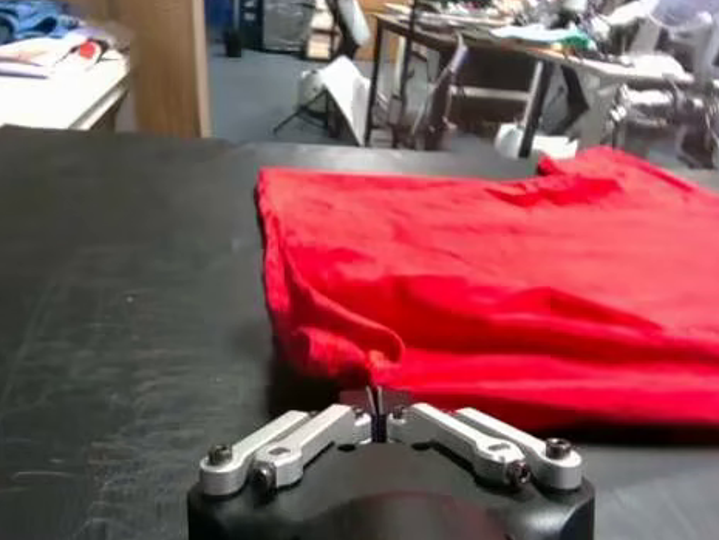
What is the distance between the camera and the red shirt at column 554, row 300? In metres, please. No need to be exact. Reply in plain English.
The camera sees the red shirt at column 554, row 300 at a depth of 0.3 m.
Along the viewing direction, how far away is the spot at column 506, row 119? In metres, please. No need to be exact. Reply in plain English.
The camera depth at the spot at column 506, row 119 is 3.8 m.
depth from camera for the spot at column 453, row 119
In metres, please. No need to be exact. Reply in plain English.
The spot at column 453, row 119 has a depth from the camera of 4.0 m.
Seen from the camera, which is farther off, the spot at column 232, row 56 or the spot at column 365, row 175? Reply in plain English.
Of the spot at column 232, row 56 and the spot at column 365, row 175, the camera is farther from the spot at column 232, row 56.
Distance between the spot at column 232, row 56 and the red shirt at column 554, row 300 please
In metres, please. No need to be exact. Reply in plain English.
The real-world distance between the spot at column 232, row 56 and the red shirt at column 554, row 300 is approximately 5.7 m.
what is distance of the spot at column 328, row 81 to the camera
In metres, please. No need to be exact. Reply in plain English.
In camera coordinates, the spot at column 328, row 81 has a depth of 3.0 m.
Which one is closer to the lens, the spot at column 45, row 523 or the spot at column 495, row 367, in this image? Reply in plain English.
When the spot at column 45, row 523 and the spot at column 495, row 367 are compared by distance to the camera, the closer is the spot at column 45, row 523.
